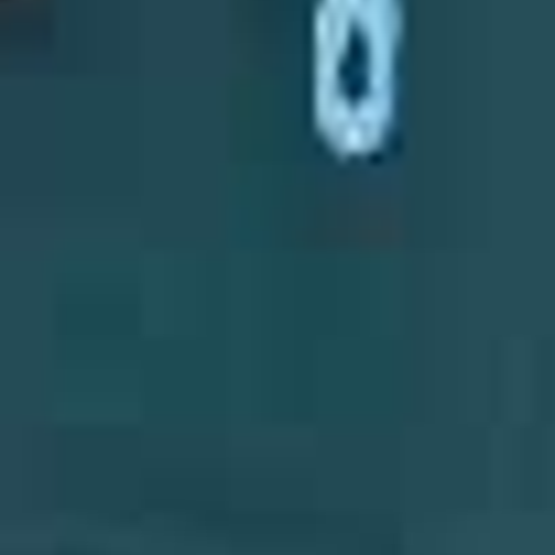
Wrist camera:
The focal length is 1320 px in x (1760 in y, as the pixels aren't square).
> What is the depth value of the surface at 81,538? [mm] Answer in a sentence.
The estimated depth of the surface at 81,538 from the camera is 354 millimetres.
> So how far away from us is the surface at 48,125 in this picture? [mm] Answer in a sentence.
In camera coordinates, the surface at 48,125 has a depth of 318 millimetres.
> How much distance separates the camera from the surface at 157,136? [mm] Answer in a sentence.
The camera depth at the surface at 157,136 is 321 millimetres.
> Estimate how far from the lens the surface at 353,538 is. [mm] Answer in a sentence.
The range from the camera to the surface at 353,538 is 360 millimetres.
> Give me the direct distance from the surface at 462,451 to the surface at 157,136. [mm] Answer in a sentence.
The distance separating the surface at 462,451 and the surface at 157,136 is roughly 104 millimetres.
> Estimate the camera's range to the surface at 462,451. [mm] Answer in a sentence.
From the viewpoint of this photo, the surface at 462,451 is 354 millimetres away.
